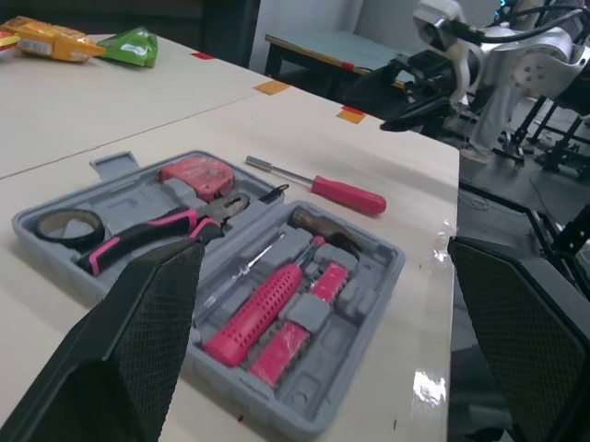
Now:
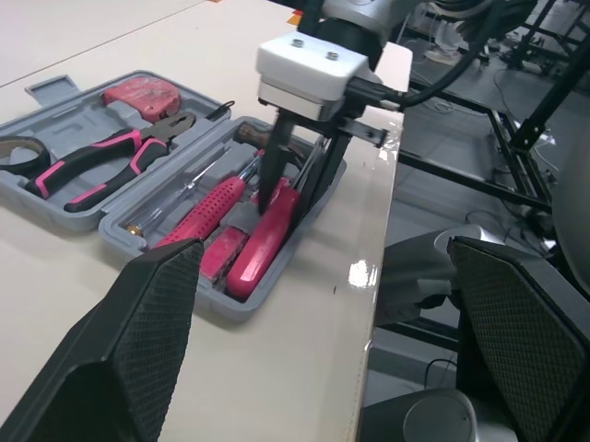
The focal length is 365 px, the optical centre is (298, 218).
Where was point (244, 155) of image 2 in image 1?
[300, 241]
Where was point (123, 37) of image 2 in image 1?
[186, 122]
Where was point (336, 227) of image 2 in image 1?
[401, 331]
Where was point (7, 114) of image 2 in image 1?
[70, 185]
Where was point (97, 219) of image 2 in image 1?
hidden
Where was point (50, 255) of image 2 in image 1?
hidden
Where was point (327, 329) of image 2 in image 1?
out of view
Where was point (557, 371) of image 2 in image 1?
on the gripper
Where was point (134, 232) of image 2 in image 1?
hidden
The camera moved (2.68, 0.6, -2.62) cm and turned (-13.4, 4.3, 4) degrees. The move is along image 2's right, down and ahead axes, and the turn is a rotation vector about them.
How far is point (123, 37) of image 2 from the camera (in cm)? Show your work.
Match in image 1: (186, 122)
Lens distortion: small
Corrected for the turn = (186, 122) rotated by (13.4, -4.3, -4) degrees = (132, 29)
Parallax in x = 132 - 123 = 9 px, too small to triangulate
Depth by eye: about 47.4 cm
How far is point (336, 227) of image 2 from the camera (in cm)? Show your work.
Match in image 1: (401, 331)
Lens distortion: small
Corrected for the turn = (401, 331) rotated by (13.4, -4.3, -4) degrees = (373, 235)
Parallax in x = 373 - 336 = 37 px
Pixels from centre = 373 - 298 = 75 px
Depth = (focal length * move right - pixels from centre * move ahead) / parallax = (365 * 2.68 - 75 * (-2.62)) / 37 = (978.2 - (-196.5)) / 37 = 1174.7 / 37 = 31.7 cm
